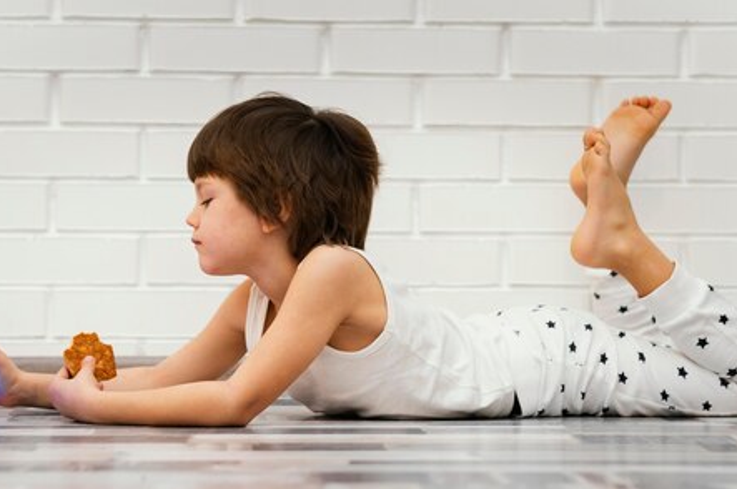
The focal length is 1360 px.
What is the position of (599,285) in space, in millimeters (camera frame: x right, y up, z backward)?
(403, -71, -2386)

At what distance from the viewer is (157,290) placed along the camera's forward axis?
2.59 m

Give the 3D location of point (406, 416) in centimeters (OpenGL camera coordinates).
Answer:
(6, -27, -216)

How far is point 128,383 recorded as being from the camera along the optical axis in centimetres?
222

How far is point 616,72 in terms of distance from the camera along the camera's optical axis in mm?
2647

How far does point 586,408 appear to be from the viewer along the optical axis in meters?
2.25

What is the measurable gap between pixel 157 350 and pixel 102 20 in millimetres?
637

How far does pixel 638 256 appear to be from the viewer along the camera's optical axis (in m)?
2.16

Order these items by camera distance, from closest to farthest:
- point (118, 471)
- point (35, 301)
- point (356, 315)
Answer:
point (118, 471), point (356, 315), point (35, 301)

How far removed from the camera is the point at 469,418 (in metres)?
2.17

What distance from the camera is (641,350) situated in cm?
226

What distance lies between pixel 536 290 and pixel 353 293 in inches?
28.6

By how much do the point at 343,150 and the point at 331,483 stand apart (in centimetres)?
79

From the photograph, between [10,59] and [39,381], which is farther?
[10,59]

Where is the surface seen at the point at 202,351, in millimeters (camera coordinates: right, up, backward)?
(-277, -179, -2251)

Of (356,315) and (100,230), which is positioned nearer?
(356,315)

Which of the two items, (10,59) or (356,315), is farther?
(10,59)

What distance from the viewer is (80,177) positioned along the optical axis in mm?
2576

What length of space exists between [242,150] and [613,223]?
609 mm

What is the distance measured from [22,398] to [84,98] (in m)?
0.68

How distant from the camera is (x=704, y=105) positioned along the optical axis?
8.73ft

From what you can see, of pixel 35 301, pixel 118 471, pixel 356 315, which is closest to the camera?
pixel 118 471

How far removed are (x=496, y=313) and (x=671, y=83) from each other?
63 cm
